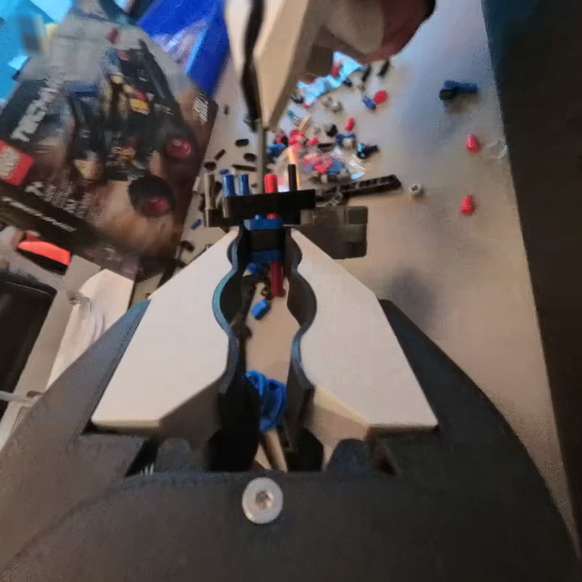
Operator: Which is the closer of the two, the thin grey axle at (261, 150) or the surface at (96, 379)?
Robot: Measured from the camera, the closer of the thin grey axle at (261, 150) and the surface at (96, 379) is the surface at (96, 379).
Operator: Find how much deeper the table at (441, 279) is than the surface at (478, 378) in this image. Measure in centimetres.
Robot: The depth of the table at (441, 279) minus the depth of the surface at (478, 378) comes out to 2.5 cm.
Operator: Compute the depth of the surface at (36, 328) in camera coordinates. Measure in centimetres.
Robot: From the viewpoint of this photo, the surface at (36, 328) is 120.9 cm away.
